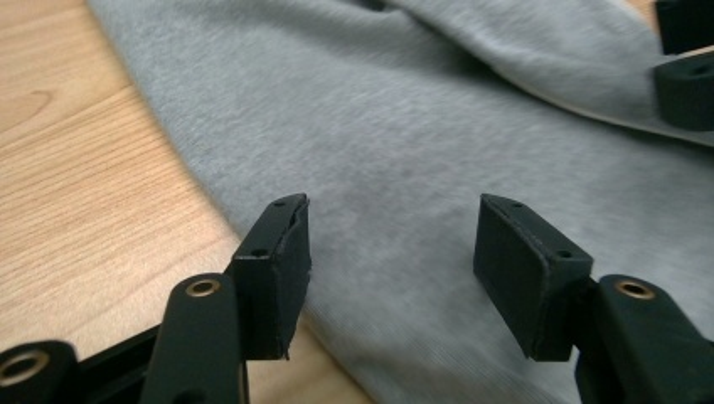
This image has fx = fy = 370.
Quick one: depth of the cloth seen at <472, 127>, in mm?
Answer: 140 millimeters
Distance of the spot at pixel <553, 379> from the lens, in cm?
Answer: 8.5 centimeters
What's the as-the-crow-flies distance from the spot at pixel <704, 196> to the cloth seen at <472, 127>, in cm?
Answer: 7.6 centimeters
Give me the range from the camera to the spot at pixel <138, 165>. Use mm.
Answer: 136 millimeters
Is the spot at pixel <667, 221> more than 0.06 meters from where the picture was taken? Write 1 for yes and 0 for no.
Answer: 1
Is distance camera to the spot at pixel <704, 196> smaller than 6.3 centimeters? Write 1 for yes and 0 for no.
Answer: 0
